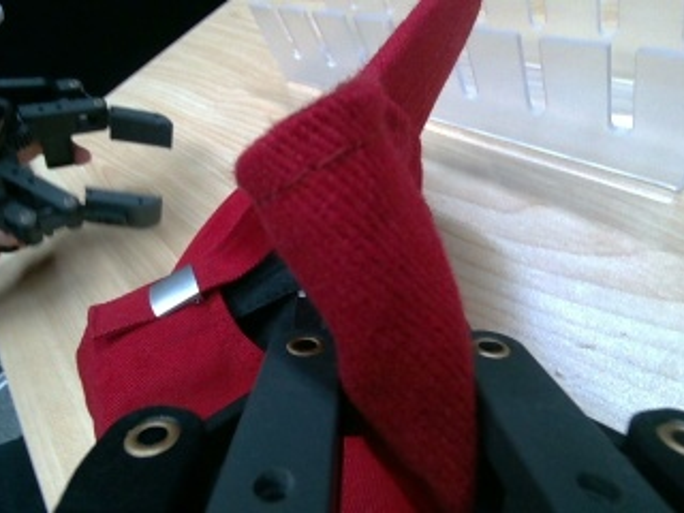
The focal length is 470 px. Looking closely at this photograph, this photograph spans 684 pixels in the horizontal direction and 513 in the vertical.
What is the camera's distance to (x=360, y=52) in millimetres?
296

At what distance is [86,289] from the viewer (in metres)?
0.315

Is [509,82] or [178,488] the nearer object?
[178,488]

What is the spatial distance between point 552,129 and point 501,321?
0.339 ft

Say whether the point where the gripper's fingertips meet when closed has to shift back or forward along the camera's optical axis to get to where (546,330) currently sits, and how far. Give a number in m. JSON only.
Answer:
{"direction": "forward", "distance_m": 0.081}

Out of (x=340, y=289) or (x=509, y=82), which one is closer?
(x=340, y=289)

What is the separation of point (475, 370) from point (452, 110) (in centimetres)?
22.9

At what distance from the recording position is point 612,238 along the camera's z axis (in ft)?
0.678

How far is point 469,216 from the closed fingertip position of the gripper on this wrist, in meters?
0.144

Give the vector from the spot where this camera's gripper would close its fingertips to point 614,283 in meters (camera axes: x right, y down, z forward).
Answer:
(0.107, 0.005, 0.082)

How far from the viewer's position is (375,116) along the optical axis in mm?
62

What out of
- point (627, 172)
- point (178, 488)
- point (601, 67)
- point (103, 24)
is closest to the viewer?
point (178, 488)

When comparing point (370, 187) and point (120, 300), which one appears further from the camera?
point (120, 300)

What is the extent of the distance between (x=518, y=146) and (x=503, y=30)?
67 millimetres

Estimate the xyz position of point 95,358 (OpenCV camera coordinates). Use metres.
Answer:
(-0.134, 0.055, 0.248)

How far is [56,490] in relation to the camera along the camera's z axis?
0.749 feet

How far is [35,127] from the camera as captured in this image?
258 millimetres

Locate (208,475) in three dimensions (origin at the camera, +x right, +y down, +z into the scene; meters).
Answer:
(-0.019, 0.031, 0.064)

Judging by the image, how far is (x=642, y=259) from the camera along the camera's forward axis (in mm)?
196

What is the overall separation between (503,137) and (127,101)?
1.290 feet

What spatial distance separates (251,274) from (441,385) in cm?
19.4

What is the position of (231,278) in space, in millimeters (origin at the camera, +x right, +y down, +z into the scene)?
(-59, 12, 249)

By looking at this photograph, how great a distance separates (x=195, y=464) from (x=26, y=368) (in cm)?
29.6

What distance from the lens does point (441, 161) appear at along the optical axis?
0.272 meters

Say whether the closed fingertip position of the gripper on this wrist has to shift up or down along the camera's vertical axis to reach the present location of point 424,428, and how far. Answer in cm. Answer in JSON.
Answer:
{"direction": "down", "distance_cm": 1.9}

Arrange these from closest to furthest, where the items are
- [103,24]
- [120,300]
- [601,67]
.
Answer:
[601,67]
[120,300]
[103,24]

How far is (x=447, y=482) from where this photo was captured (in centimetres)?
7.0
